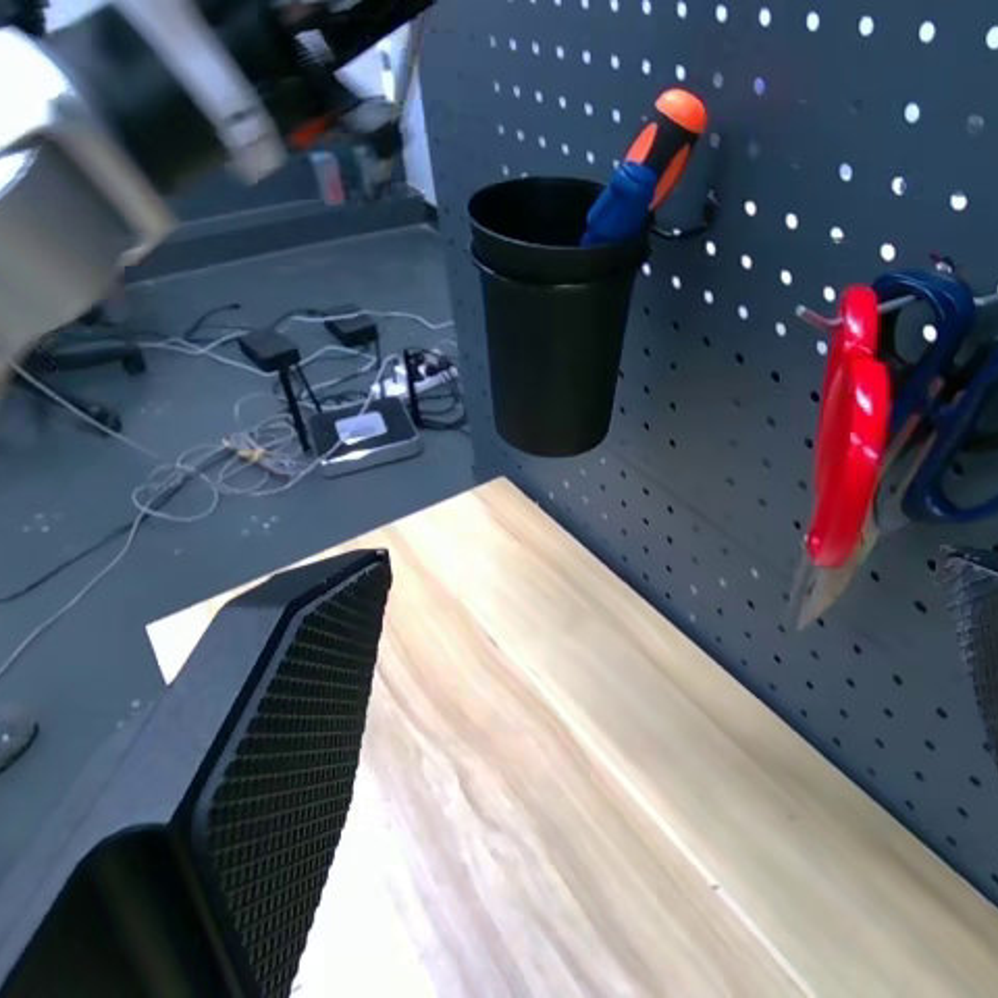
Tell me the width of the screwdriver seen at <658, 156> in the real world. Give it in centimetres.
Approximately 2.3 centimetres
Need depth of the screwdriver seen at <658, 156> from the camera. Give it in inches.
Approximately 13.1 inches
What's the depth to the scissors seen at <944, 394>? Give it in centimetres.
Approximately 25.8 centimetres
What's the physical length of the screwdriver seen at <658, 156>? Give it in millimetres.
Approximately 66 millimetres
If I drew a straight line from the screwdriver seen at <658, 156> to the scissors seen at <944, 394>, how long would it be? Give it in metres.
Approximately 0.154 metres
